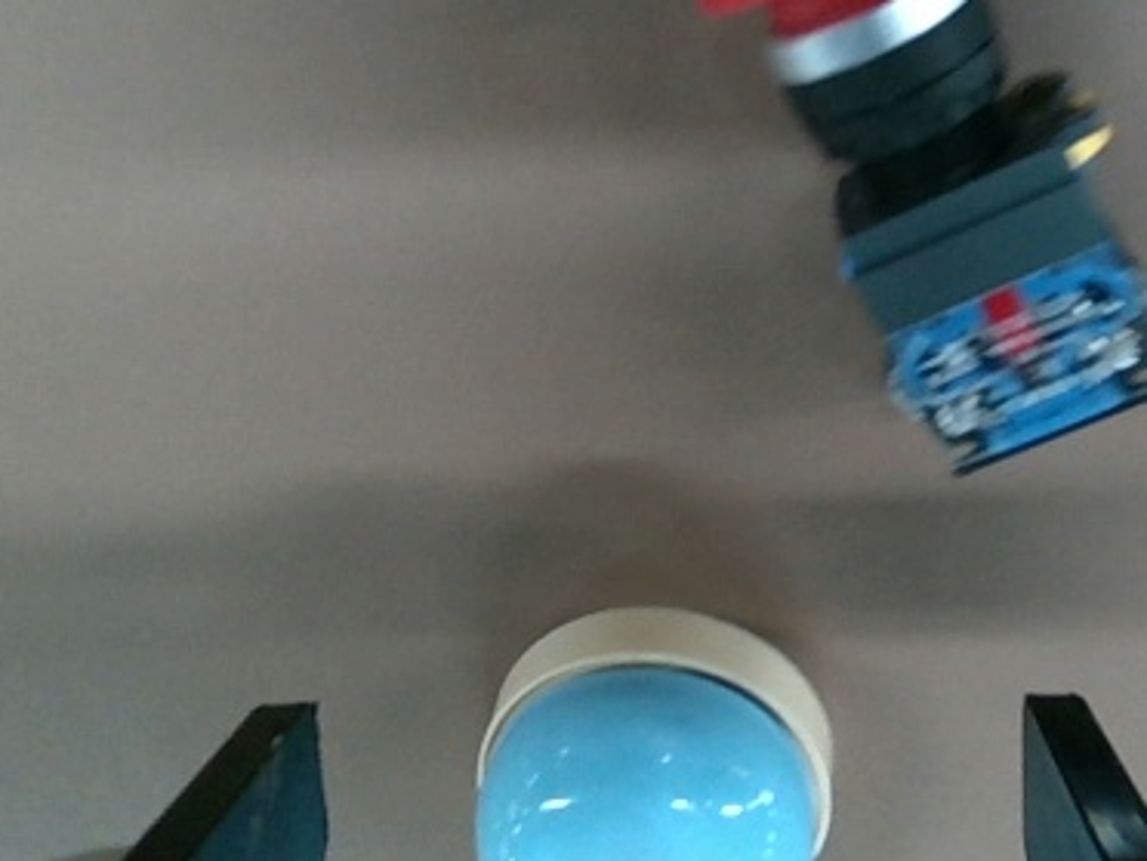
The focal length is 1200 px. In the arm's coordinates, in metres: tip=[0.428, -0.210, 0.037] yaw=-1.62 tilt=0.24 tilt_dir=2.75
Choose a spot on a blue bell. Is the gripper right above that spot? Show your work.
Blue bell: at (658, 803)
Where the gripper would land: (706, 539)
Gap right in the picture ~ -0.005 m
Gap up in the picture ~ -0.028 m
Picture right, in the arm's axes = (cos(yaw), sin(yaw)) = (cos(-1.62), sin(-1.62)) = (-0.049, -0.999)
Picture up, in the arm's axes = (-sin(yaw), cos(yaw)) = (0.999, -0.049)
Move = gap right * picture right + gap up * picture up = -0.005 * (-0.049, -0.999) + (-0.028) * (0.999, -0.049) = (-0.028, 0.006) m
Target = tip + move = (0.428, -0.210) + (-0.028, 0.006) = (0.400, -0.204) m
Distance to move = sqrt((-0.028)**2 + 0.006**2) = 0.029 m
Lined up (within 0.02 m)? 0.029 >= 0.02, so no
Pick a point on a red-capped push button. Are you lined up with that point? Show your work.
Red-capped push button: at (963, 202)
Where the gripper would land: (706, 539)
Gap right in the picture ~ 0.039 m
Gap up in the picture ~ 0.069 m
Picture right, in the arm's axes = (cos(yaw), sin(yaw)) = (cos(-1.62), sin(-1.62)) = (-0.049, -0.999)
Picture up, in the arm's axes = (-sin(yaw), cos(yaw)) = (0.999, -0.049)
Move = gap right * picture right + gap up * picture up = 0.039 * (-0.049, -0.999) + 0.069 * (0.999, -0.049) = (0.067, -0.042) m
Target = tip + move = (0.428, -0.210) + (0.067, -0.042) = (0.495, -0.252) m
Distance to move = sqrt(0.067**2 + (-0.042)**2) = 0.079 m
Lined up (within 0.02 m)? 0.079 >= 0.02, so no
